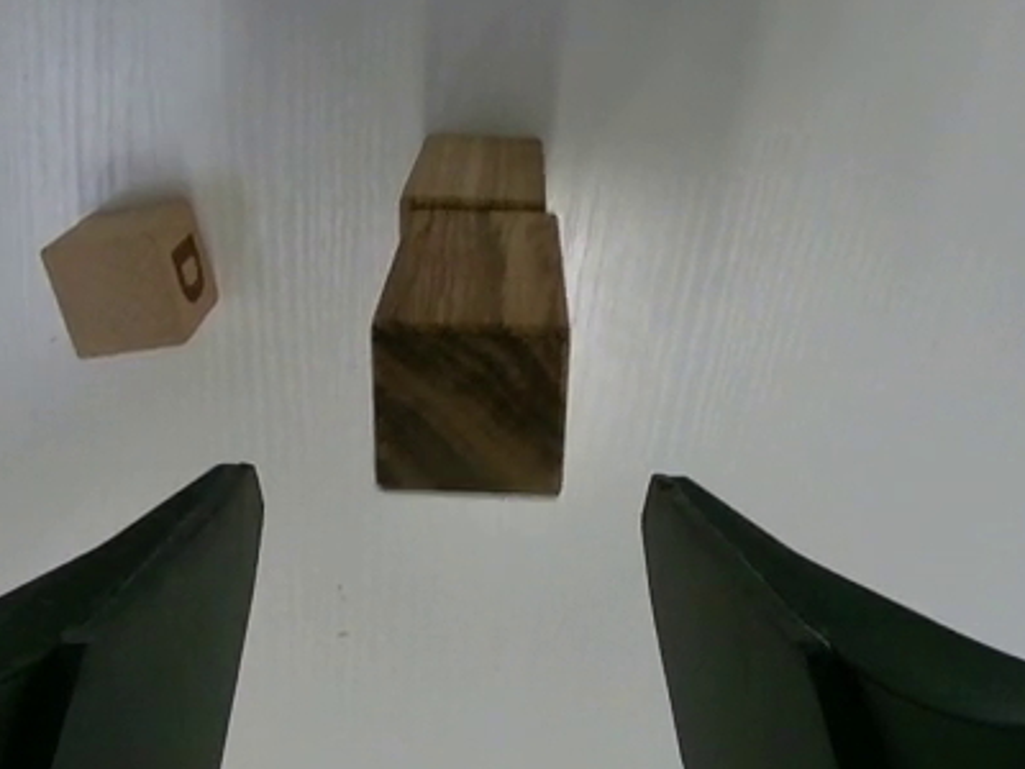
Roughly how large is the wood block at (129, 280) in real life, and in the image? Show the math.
Actual size ≈ 3.8 cm
Endpoints: (59, 303), (206, 257)
Size in the image = √((206 - 59)² + (303 - 257)²) = 154 px
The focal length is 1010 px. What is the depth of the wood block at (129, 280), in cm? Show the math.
Depth = focal length · actual size / size in the image = 1010 · 3.8 / 154 = 24.9 cm
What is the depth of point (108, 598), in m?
0.09
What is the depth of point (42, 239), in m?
0.27
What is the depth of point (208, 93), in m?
0.25
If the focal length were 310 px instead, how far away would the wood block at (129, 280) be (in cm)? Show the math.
Depth = focal length · actual size / size in the image = 310 · 3.8 / 154 = 7.6 cm
